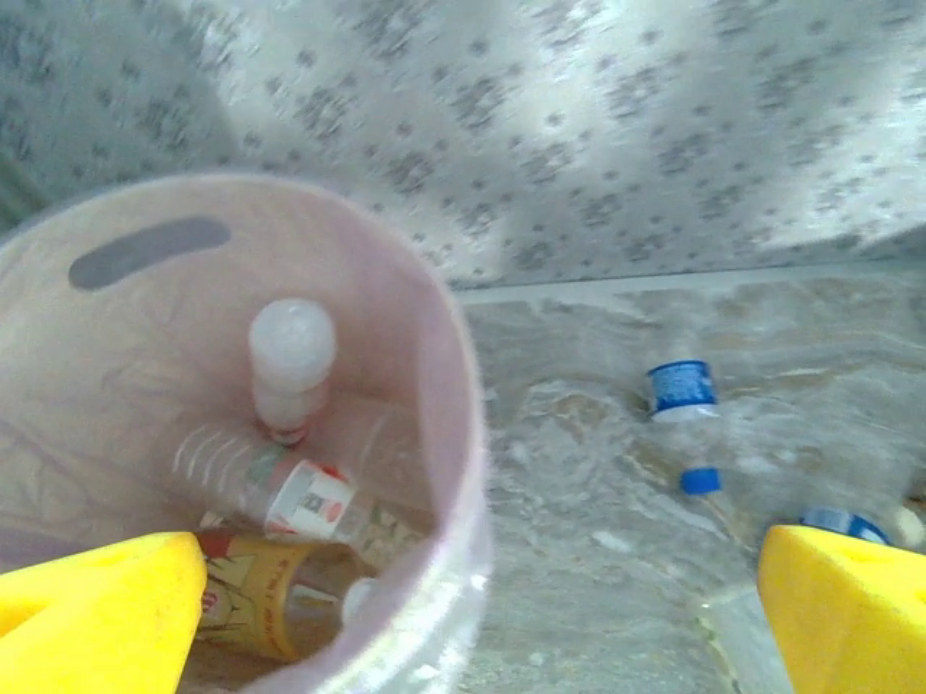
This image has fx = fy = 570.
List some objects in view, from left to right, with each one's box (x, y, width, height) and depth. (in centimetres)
pink trash bin: [0, 174, 490, 520], 34.5 cm
clear plastic bottle: [171, 424, 253, 146], 40.3 cm
clear plastic bottle: [197, 531, 179, 131], 30.2 cm
clear plastic bottle: [249, 298, 88, 146], 35.5 cm
clear plastic bottle: [301, 393, 130, 117], 37.0 cm
clear plastic bottle: [647, 317, 78, 179], 49.7 cm
clear plastic bottle: [800, 438, 123, 110], 51.0 cm

